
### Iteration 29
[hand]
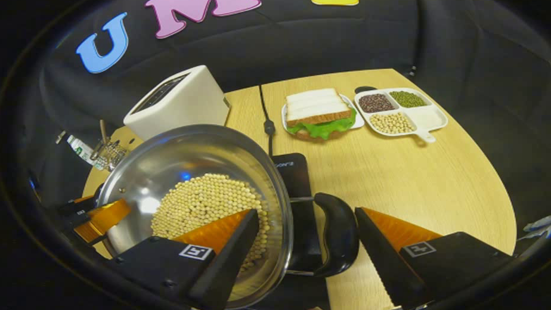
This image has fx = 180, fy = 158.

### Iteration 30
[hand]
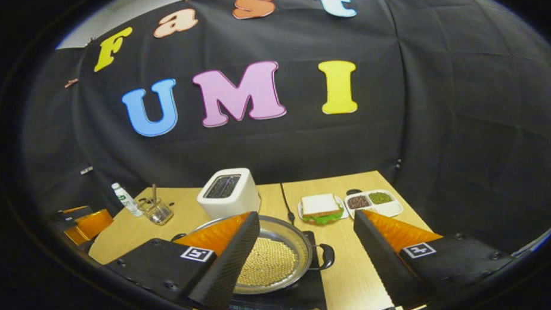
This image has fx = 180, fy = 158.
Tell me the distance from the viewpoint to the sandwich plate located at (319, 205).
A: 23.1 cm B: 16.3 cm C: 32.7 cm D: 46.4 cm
D
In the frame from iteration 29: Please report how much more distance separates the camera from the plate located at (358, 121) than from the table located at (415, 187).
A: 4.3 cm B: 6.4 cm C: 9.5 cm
C
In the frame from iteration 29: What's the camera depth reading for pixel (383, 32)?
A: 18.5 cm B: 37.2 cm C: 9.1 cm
B
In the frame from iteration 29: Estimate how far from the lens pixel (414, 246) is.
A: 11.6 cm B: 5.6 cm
B
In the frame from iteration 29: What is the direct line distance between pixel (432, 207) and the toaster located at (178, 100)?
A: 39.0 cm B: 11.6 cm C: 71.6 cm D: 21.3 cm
A
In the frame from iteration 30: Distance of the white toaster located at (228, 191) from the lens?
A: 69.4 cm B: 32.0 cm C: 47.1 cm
C
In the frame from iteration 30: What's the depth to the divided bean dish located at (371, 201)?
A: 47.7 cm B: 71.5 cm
A
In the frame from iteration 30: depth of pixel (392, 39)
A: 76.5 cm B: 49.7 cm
B
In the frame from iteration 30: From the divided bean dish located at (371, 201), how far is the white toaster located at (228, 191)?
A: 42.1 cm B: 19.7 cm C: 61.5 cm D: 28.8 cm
A
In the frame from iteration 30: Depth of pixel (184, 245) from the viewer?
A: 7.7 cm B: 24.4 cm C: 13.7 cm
A
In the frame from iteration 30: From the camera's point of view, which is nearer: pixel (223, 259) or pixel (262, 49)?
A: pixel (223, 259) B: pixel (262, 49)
A
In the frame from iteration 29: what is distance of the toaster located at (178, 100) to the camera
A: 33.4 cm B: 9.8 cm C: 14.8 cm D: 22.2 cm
D
